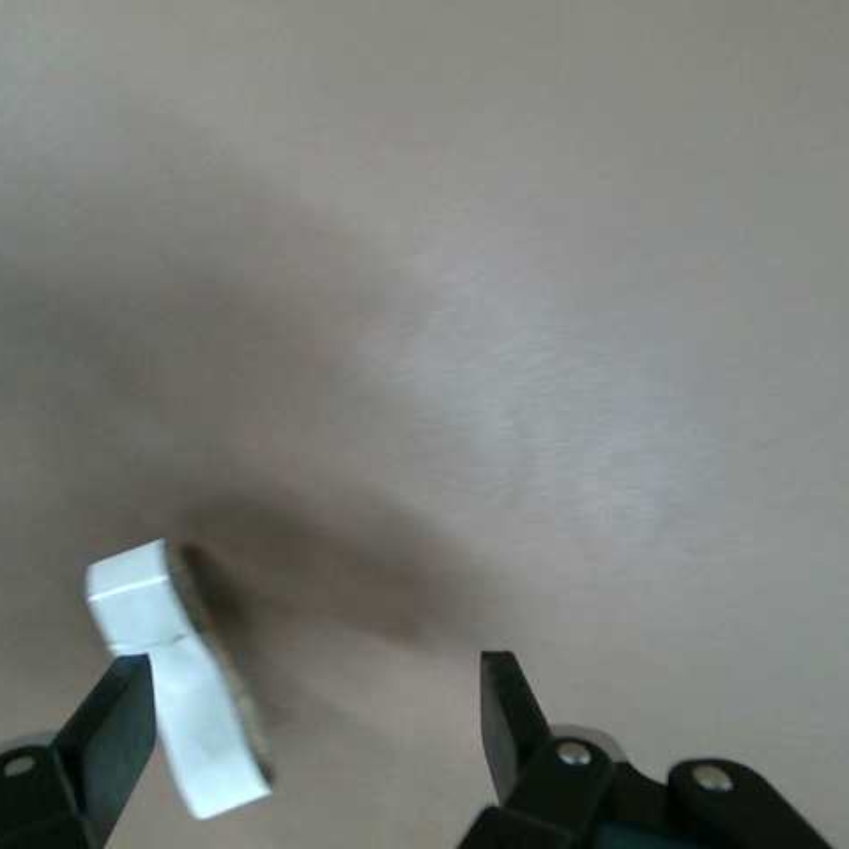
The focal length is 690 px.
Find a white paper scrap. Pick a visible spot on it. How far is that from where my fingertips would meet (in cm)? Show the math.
Where the fingertips would meet: at (316, 676), depth ≈ 16.4 cm
White paper scrap: at (177, 676), depth ≈ 15.8 cm
Forward = object depth - fingertip depth = 15.8 - 16.4 = -0.6 cm
Right of the fingertips ≈ -3.2 cm
Down from the fingertips ≈ -0.2 cm
Straight-line distance = sqrt(forward^2 + right^2 + down^2) = sqrt((-0.6)^2 + (-3.2)^2 + (-0.2)^2) = 3.3 cm
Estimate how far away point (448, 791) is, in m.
0.181
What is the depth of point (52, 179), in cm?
16.0
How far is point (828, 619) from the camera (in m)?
0.179
